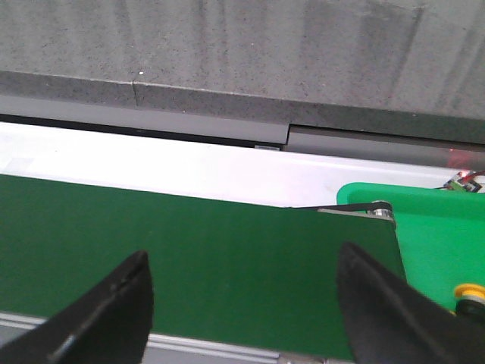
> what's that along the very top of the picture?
it's a grey speckled surface that looks like a stone countertop.
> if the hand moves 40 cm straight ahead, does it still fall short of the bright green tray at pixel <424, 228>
no
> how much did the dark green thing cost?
can't tell that from a photo.
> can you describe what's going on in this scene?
a wrist or gripper camera is looking at an open white drawer under a grey speckled counter. a dark green panel or tray takes up much of the drawer, with a bright green tray holding a few items on the right. two blurry dark gripper fingers poke in from the bottom.
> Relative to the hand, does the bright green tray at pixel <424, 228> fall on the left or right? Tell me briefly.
Right.
